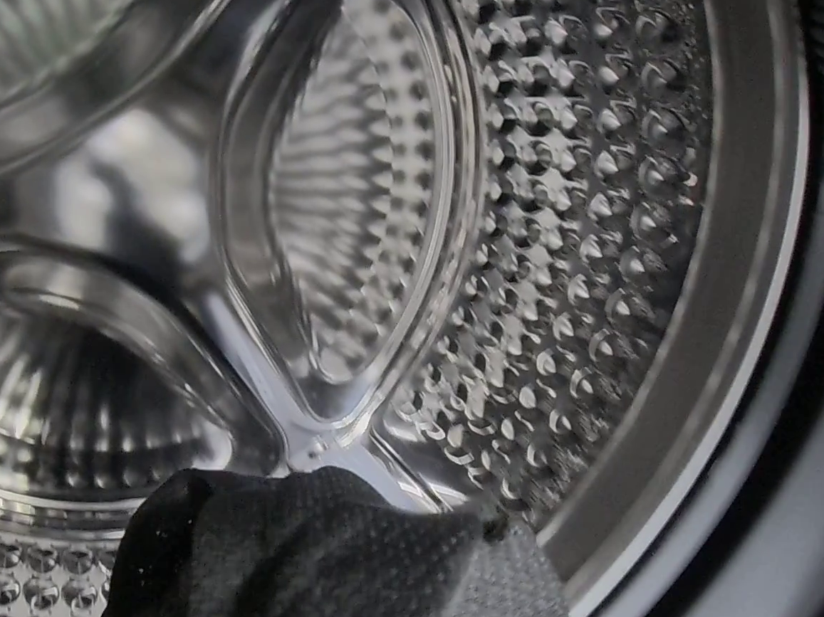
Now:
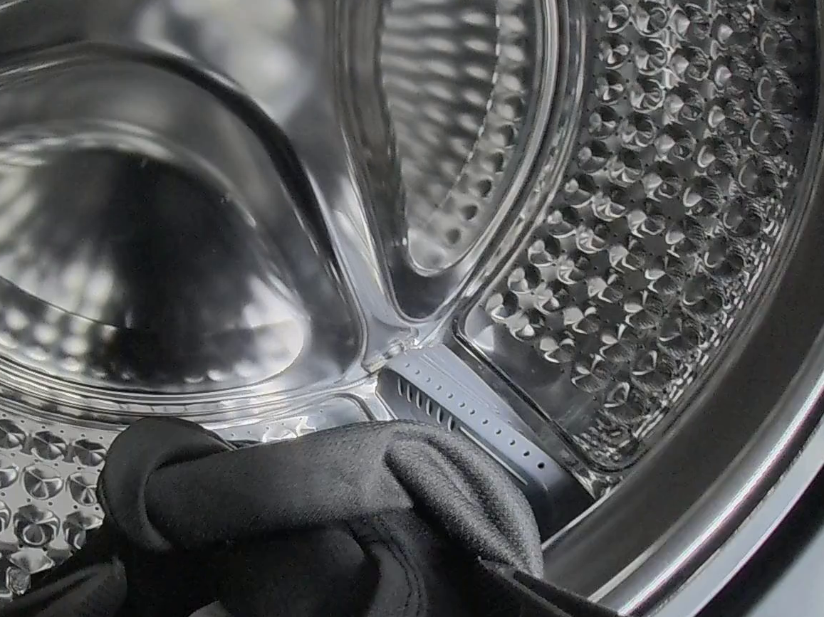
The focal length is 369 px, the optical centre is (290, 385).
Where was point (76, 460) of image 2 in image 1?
[30, 567]
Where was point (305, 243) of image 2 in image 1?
[211, 371]
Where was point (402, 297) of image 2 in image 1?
[316, 403]
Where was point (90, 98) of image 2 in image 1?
[14, 268]
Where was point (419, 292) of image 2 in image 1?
[333, 396]
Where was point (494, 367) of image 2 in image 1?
[403, 464]
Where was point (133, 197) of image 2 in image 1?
[60, 345]
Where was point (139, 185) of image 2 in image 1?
[63, 336]
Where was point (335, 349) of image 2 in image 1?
[258, 454]
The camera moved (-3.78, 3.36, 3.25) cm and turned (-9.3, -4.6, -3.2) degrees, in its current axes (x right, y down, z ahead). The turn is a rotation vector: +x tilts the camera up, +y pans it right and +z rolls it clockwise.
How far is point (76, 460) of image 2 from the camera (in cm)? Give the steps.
Same point in image 1: (30, 567)
Lens distortion: too large to triangulate
Estimated depth ≈ 20.8 cm
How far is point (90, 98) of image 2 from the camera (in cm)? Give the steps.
Same point in image 1: (14, 268)
Lens distortion: too large to triangulate
Estimated depth ≈ 12.6 cm
